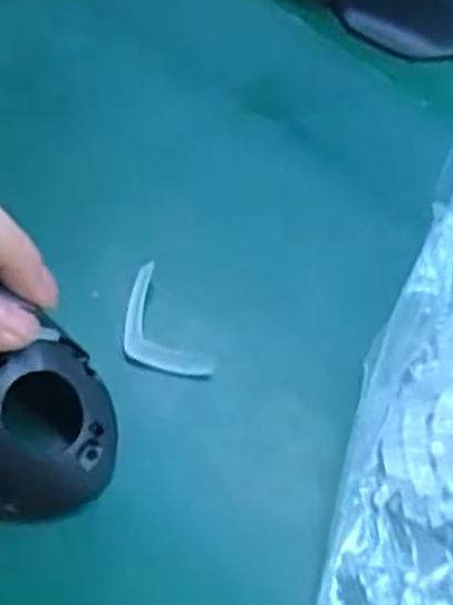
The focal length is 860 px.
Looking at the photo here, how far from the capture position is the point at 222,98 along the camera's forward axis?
368 millimetres

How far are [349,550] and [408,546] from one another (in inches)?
0.78

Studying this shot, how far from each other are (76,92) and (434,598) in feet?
0.79

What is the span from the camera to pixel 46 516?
275 mm

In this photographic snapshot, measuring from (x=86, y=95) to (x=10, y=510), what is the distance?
17.9 cm

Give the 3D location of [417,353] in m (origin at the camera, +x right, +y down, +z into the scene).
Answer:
(0.063, 0.017, 0.288)

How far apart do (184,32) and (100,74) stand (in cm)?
4.1

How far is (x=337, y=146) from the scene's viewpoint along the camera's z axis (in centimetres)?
36.7

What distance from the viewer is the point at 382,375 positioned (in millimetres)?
285

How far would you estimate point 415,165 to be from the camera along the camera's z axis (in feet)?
1.22

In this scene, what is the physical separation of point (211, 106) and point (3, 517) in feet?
0.62

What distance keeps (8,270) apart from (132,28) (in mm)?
153

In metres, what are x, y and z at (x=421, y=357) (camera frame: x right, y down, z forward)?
(0.064, 0.019, 0.289)

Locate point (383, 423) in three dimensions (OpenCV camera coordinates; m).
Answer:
(0.051, 0.040, 0.286)

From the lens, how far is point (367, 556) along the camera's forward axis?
274 millimetres

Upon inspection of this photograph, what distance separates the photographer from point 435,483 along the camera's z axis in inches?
11.11

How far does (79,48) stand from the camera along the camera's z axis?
374 millimetres

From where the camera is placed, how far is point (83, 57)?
0.37 m
